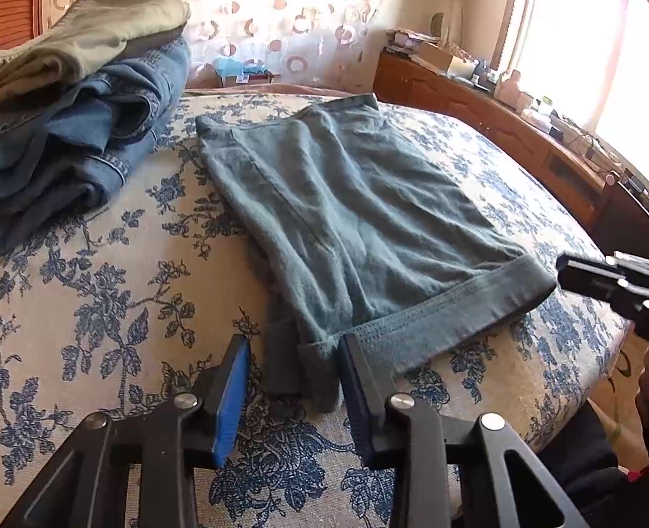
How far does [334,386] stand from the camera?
0.379 ft

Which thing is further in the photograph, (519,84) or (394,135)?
(519,84)

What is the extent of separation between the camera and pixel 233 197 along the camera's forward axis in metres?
0.187

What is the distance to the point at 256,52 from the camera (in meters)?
1.645

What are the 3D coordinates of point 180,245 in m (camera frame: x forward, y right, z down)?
(0.166, -0.084, -0.011)

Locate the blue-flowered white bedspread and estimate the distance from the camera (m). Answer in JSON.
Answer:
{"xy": [67, 333], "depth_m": 0.109}

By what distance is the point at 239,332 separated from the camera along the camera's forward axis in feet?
0.450

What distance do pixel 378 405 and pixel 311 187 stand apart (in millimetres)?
153

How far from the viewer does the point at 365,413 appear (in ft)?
0.244

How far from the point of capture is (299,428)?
112mm

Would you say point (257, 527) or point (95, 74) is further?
point (95, 74)

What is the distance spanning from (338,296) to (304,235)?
0.044m

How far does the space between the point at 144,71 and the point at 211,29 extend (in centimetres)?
190.9

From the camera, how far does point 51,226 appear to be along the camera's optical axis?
0.152m

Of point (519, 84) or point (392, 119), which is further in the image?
point (519, 84)

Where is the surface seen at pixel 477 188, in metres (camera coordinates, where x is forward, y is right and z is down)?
(0.308, 0.173, -0.084)

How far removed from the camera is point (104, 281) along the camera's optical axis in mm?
135

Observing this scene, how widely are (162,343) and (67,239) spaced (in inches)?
4.35
